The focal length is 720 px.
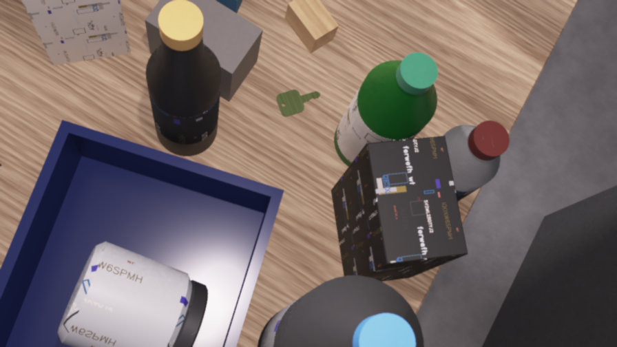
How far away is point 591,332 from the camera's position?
1012 millimetres

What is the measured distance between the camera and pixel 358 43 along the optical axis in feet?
2.49

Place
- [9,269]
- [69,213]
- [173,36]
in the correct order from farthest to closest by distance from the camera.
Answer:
[69,213] > [9,269] > [173,36]

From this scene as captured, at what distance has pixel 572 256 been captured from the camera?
4.022ft

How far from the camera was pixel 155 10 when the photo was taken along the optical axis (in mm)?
656

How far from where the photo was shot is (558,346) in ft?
3.56

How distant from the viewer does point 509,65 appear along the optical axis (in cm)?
77.8

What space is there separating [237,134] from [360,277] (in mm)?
297

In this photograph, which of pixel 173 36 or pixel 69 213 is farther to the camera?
pixel 69 213

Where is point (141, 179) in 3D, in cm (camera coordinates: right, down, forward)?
(-15.9, 0.6, 68.5)

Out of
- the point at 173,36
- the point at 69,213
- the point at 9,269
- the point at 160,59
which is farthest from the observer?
the point at 69,213

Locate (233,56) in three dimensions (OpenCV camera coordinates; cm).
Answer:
(-6.9, -10.7, 65.5)

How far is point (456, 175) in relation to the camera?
607 mm

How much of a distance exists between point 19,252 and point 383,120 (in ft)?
1.03

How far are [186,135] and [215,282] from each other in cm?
14.2

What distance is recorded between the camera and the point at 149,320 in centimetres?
54.9

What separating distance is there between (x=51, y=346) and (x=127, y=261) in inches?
5.51

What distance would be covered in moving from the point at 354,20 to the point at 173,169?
26.6cm

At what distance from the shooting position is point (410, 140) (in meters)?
0.56

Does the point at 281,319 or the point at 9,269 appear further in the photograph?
the point at 9,269

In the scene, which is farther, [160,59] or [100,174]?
[100,174]

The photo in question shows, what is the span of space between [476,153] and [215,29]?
0.861ft

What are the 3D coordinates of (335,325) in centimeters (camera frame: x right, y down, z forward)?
(1.5, 8.6, 40.8)
